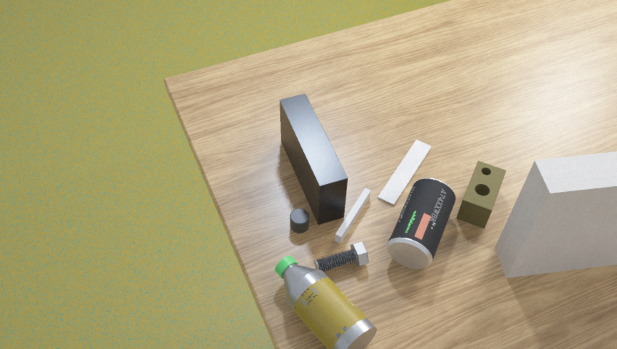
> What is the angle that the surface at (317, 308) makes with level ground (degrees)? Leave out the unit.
31
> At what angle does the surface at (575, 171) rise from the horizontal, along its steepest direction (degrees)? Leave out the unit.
0
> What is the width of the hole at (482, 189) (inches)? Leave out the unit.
0.9
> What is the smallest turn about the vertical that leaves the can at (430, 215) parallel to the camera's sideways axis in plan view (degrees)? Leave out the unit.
66
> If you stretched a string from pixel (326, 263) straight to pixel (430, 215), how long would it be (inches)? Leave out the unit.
6.2
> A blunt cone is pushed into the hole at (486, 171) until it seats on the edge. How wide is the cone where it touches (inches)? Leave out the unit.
0.6
